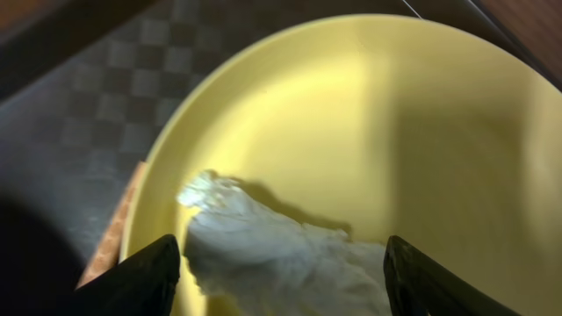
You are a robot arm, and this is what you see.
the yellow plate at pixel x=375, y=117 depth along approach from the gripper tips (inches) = 2.1
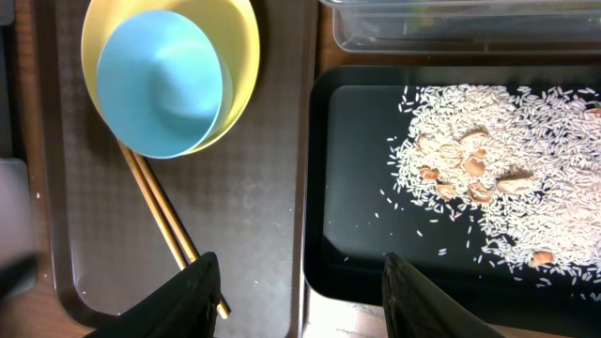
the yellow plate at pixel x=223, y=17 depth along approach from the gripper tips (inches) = 9.2
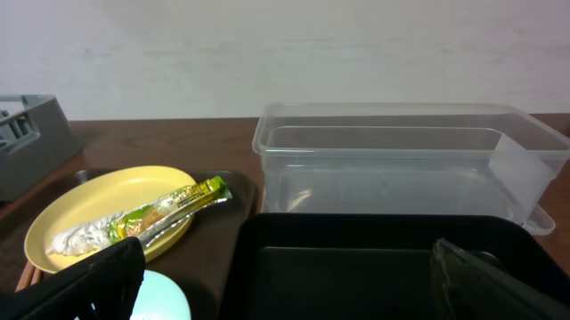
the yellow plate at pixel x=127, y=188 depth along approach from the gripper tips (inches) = 10.9
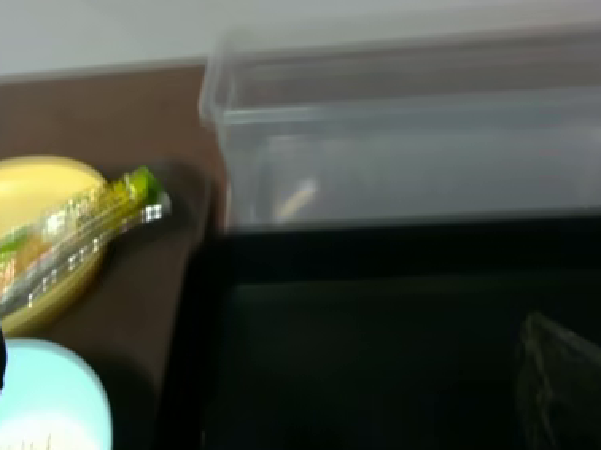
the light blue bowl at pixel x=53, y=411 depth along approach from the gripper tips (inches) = 3.9
